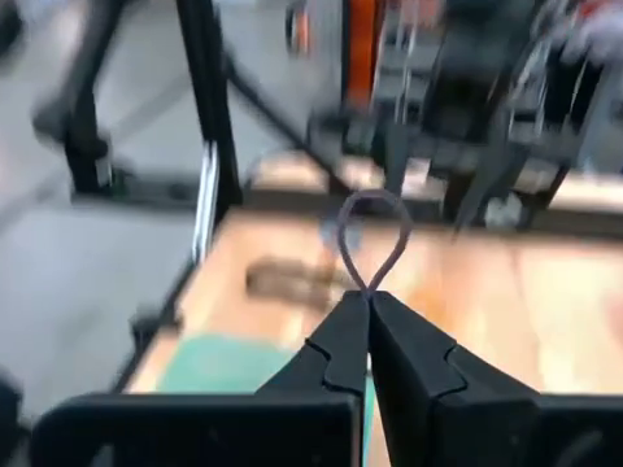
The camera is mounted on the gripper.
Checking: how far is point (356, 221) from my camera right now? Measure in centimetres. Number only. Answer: 64.5
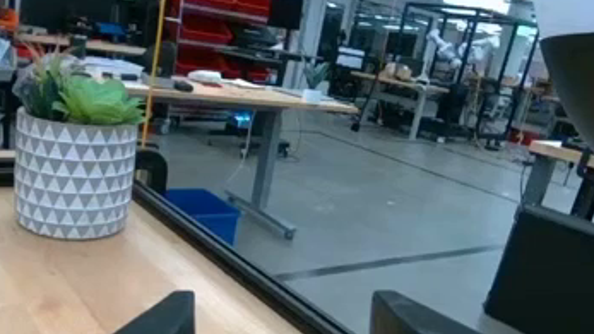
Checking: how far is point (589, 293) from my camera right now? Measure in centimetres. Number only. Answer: 236.7
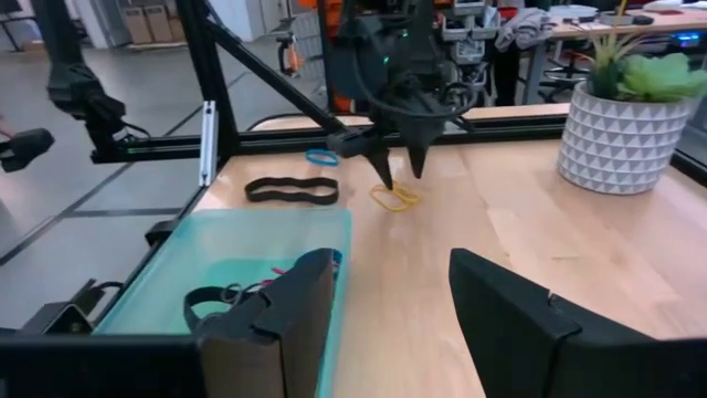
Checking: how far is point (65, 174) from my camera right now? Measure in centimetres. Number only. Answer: 257.8
